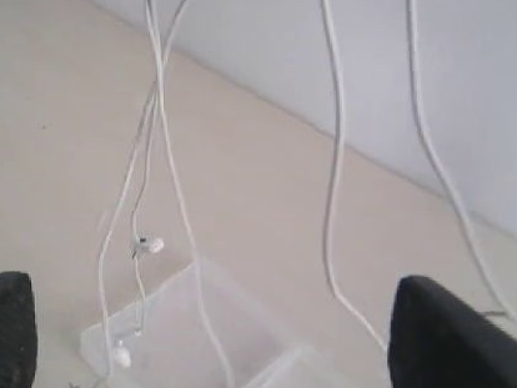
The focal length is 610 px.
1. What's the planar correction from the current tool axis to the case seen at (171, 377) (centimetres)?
2.3 cm to the left, then 19.8 cm down.
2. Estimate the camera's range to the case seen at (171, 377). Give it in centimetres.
38.6 cm.
